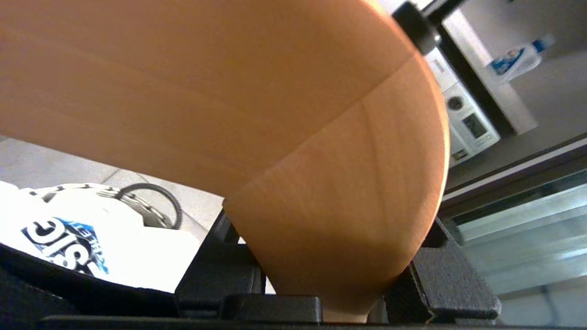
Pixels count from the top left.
<question>In the actual world, the surface at (37, 227) is how far from the surface at (49, 211)? (in centimetres)</question>
<answer>Estimated: 3.9 cm.</answer>
<question>I need to know: is the surface at (228, 266) nearer the camera than the surface at (37, 227) is? Write 1 for yes and 0 for no.</question>
<answer>1</answer>
<question>need distance the surface at (566, 53) to the surface at (228, 266)
(in centimetres)</question>
<answer>Around 154.2 cm, point to point.</answer>
<question>What depth would a depth sensor at the camera report for the surface at (557, 147)? (in centimetres)</question>
<answer>Roughly 107.0 cm.</answer>
<question>Give me the range from the camera to the surface at (49, 211). (in centimetres)</question>
<answer>The depth is 52.9 cm.</answer>
<question>What distance separates the surface at (566, 51) from the camera? (in centimetres)</question>
<answer>The depth is 113.5 cm.</answer>
<question>What's the camera depth reading for the surface at (471, 57)? (in centimetres)</question>
<answer>Somewhere near 119.5 cm.</answer>
<question>The surface at (566, 53): more than 49 cm from the lens or not? Write 1 for yes and 0 for no.</question>
<answer>1</answer>
